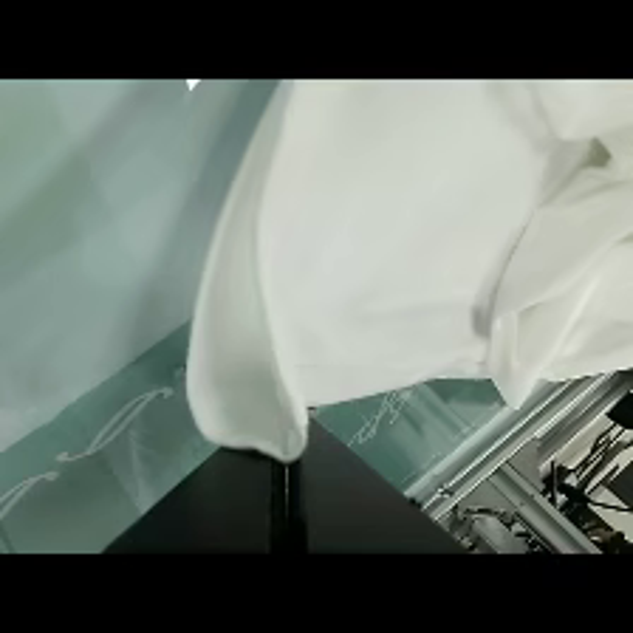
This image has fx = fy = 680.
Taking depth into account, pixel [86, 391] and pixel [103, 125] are 6.8cm apart.
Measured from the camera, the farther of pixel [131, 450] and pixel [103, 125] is pixel [131, 450].
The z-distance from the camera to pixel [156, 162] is 12.8cm.
